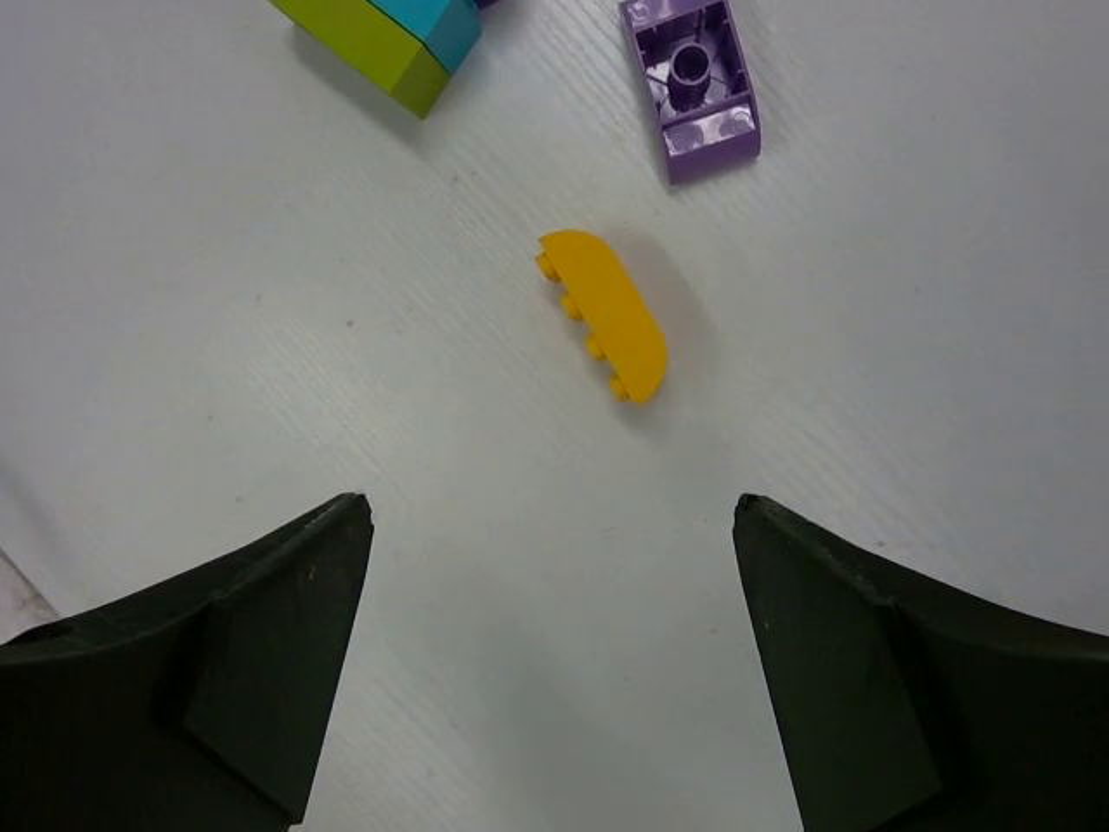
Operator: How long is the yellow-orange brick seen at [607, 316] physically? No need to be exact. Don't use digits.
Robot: six centimetres
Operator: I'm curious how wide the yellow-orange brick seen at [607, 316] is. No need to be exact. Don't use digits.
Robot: two centimetres
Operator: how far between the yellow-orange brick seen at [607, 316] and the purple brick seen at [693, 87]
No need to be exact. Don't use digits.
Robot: eight centimetres
